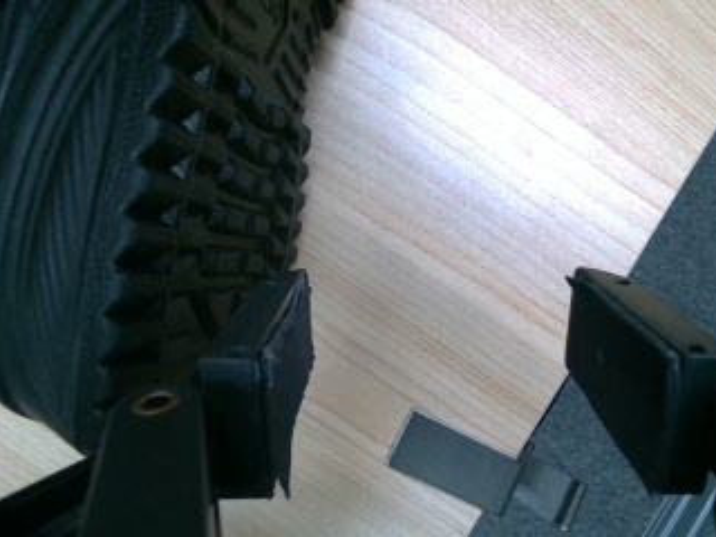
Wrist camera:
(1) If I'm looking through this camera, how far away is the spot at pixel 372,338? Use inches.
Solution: The camera is 6.8 inches from the spot at pixel 372,338.
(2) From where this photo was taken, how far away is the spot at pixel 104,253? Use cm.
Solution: Estimated at 8.8 centimeters.
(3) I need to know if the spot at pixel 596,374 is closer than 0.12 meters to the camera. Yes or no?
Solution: yes
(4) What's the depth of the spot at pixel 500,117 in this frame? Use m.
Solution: 0.179 meters from the camera.
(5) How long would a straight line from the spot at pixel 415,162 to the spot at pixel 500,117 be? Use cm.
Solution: roughly 3.7 centimeters
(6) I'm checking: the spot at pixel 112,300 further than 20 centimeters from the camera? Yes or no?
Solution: no
